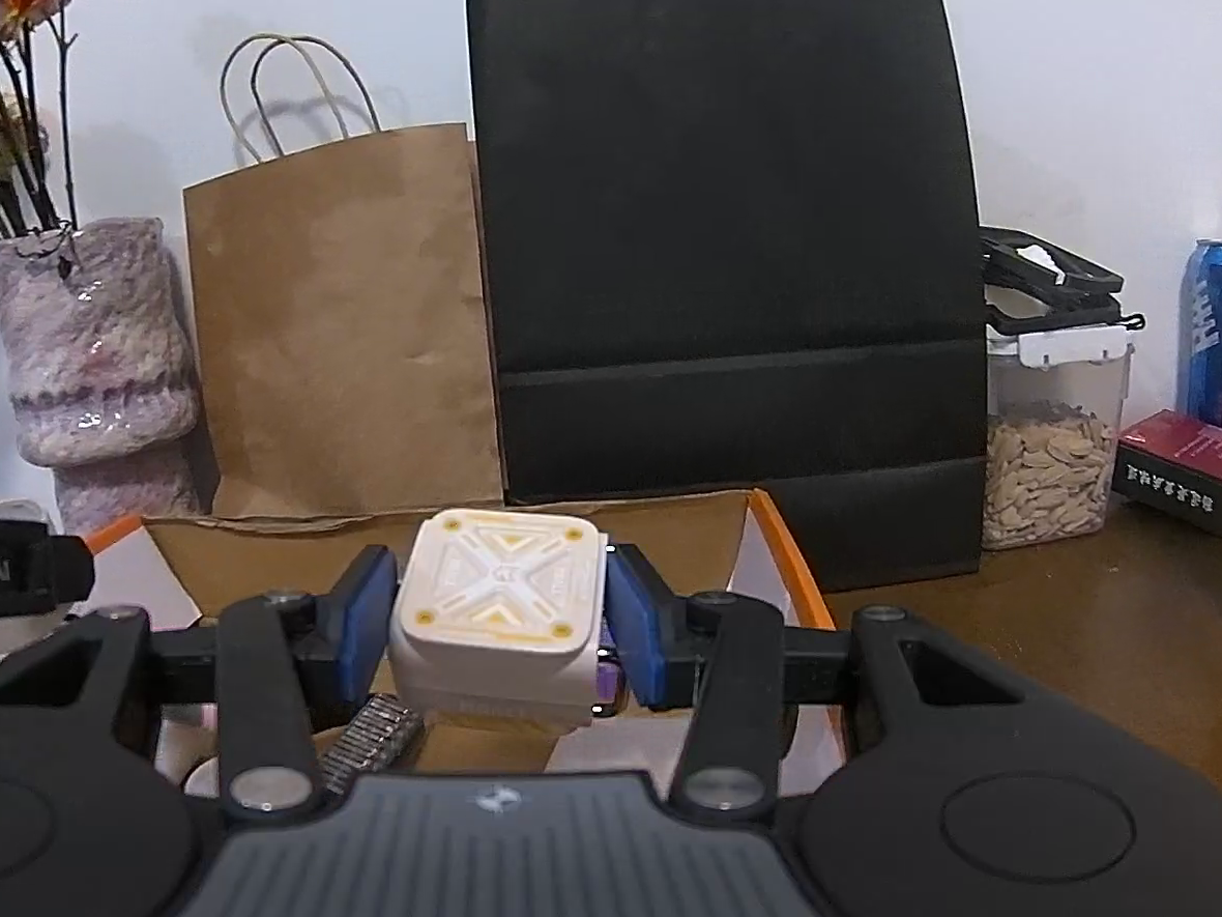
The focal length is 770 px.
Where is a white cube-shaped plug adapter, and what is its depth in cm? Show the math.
Pixel: (496, 626)
Opposite edges: (394, 605), (599, 625)
Span in pixels = √((599 − 394)² + (625 − 605)²) = 206 px
Physical span ≈ 3.3 cm
Distance = focal length × physical span ÷ span in pixels = 770 × 3.3 ÷ 206 = 12.3 cm
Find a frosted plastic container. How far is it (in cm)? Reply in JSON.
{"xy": [1059, 382], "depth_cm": 33.9}
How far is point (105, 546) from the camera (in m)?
0.351
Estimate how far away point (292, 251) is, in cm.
44.6
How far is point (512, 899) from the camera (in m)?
0.044
